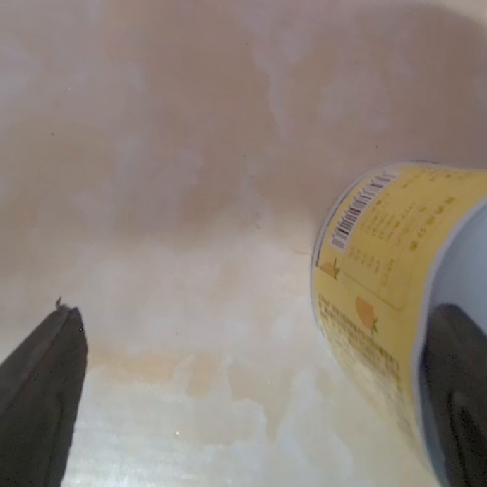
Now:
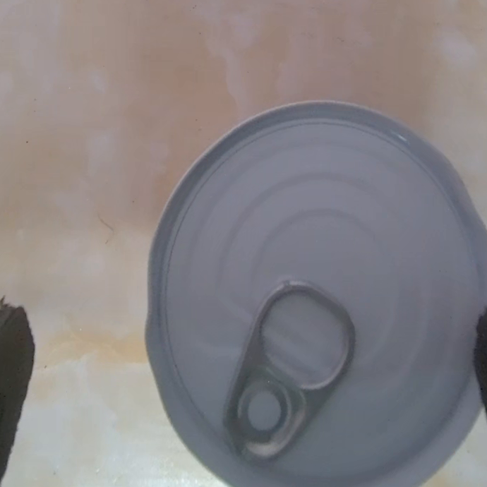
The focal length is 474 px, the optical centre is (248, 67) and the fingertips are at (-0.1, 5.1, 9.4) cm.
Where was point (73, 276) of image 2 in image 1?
[88, 285]
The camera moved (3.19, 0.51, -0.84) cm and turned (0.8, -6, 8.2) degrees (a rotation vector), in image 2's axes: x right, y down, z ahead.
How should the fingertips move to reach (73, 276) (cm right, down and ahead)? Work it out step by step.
Same point in image 1: (88, 285)
Lens distortion: small
With the camera's turn undone = (88, 285) rotated by (-0.8, 6, -8.2) degrees = (173, 304)
Disparity in x = 173 - 73 = 100 px
Pixels from centre = 173 - 248 = -75 px
Depth = (focal length * move right - pixels from centre * move ahead) / disparity = (474 * 3.19 - (-75) * (-0.84)) / 100 = (1512.06 - 63) / 100 = 1449.06 / 100 = 14.5 cm
Right of the camera ≈ -5.4 cm
Down from the camera ≈ 6.0 cm
From the fingertips = (right, down, depth) - fingertips = (-5.4, 6.0, 14.5) - (-0.1, 5.1, 9.4) = (-5.3, 0.9, 5.1) cm
Would closing now pinch that exact spot? no
